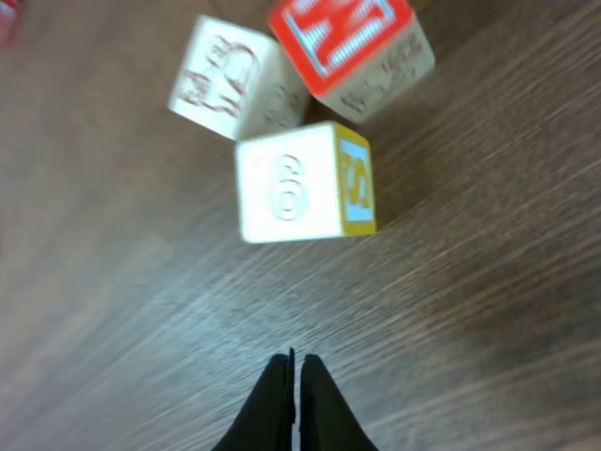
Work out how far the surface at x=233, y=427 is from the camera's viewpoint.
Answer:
6.1 cm from the camera.
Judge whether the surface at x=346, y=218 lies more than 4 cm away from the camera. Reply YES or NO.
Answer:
YES.
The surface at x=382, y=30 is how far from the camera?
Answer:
Its depth is about 9.7 cm.
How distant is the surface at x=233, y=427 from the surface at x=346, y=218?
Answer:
Estimated: 6.0 cm.
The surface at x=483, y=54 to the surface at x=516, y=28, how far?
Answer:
Best guess: 1.0 cm.
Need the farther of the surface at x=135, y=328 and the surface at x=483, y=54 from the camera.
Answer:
That's the surface at x=135, y=328.
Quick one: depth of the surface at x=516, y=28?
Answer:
It's roughly 11.0 cm from the lens.
